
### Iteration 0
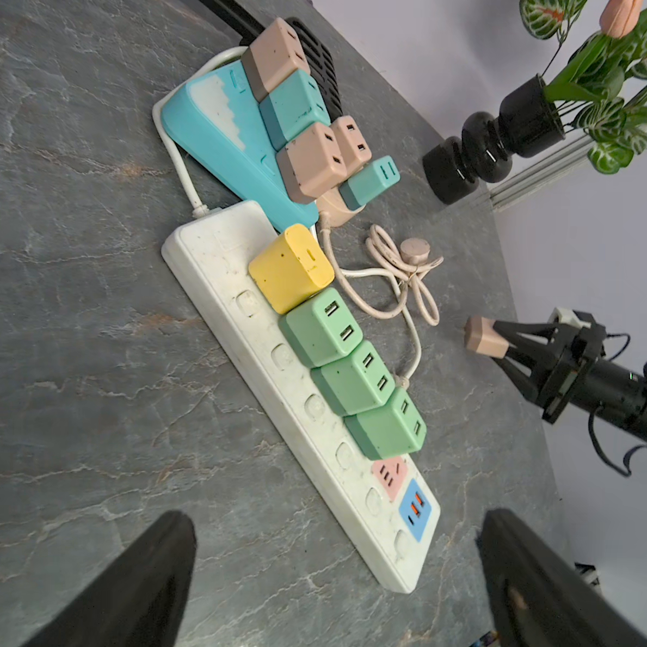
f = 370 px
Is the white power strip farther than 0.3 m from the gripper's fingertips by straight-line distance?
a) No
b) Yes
a) No

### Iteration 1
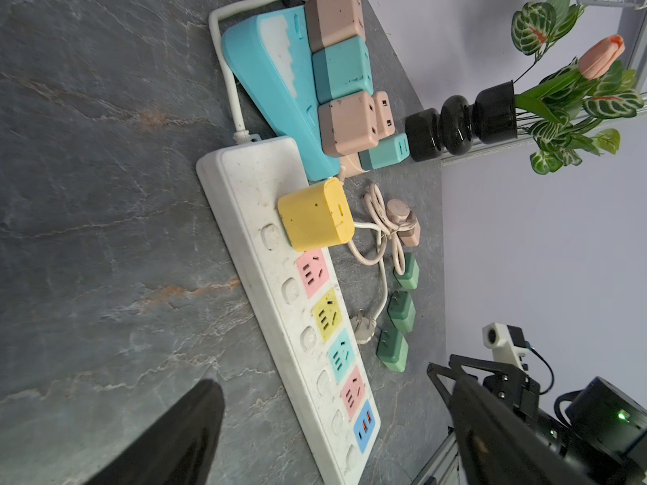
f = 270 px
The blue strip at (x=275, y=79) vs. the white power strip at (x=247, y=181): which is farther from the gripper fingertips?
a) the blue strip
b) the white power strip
a) the blue strip
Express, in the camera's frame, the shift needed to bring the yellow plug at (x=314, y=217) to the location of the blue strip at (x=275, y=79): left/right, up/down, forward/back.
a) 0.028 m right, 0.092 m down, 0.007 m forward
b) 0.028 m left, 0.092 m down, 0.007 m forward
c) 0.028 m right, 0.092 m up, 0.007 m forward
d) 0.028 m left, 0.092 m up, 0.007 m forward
d) 0.028 m left, 0.092 m up, 0.007 m forward

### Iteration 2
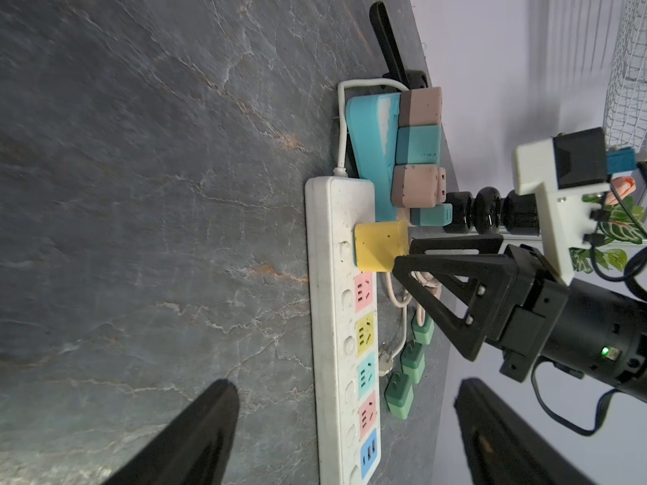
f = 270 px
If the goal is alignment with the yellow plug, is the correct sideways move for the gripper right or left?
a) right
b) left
a) right
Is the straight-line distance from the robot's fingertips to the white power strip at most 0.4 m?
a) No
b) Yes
b) Yes
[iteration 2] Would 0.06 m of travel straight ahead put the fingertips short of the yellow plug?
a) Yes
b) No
a) Yes
